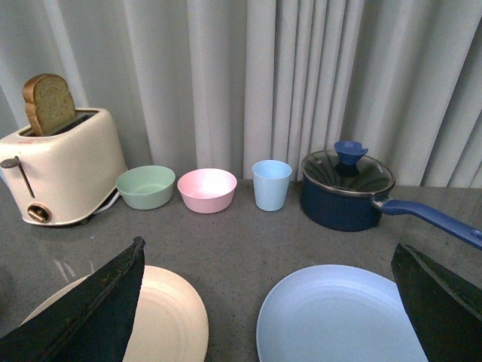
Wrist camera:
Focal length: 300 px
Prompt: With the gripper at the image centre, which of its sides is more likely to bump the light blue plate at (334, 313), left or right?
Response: right

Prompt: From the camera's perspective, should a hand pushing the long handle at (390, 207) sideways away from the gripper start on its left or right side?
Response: left

